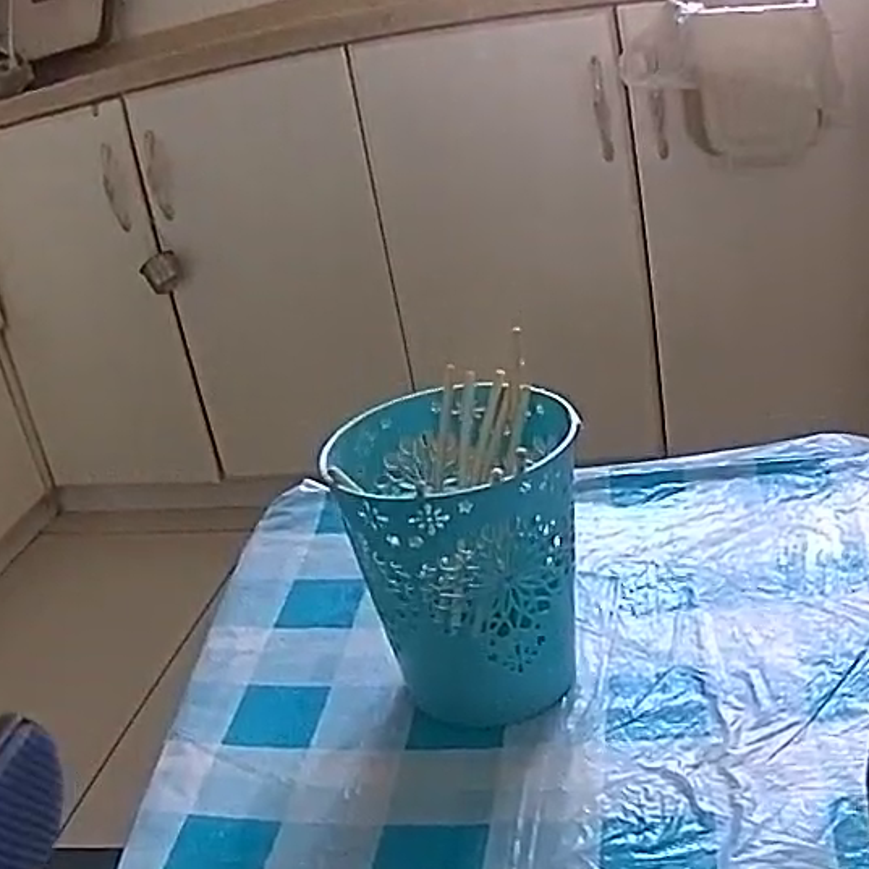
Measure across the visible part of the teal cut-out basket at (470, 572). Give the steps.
Actual size: about 11.1 cm
Opposite edges: (356, 556), (573, 556)
Size in the image = 573 - 356 = 217 px
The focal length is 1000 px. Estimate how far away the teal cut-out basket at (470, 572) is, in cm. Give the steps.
Depth = focal length * actual size / size in the image = 1000 * 11.1 / 217 = 51.2 cm
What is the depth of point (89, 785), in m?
1.153
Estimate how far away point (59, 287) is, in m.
1.556
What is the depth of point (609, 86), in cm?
124.4
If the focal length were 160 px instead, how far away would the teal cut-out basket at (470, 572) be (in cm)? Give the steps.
Depth = focal length * actual size / size in the image = 160 * 11.1 / 217 = 8.2 cm
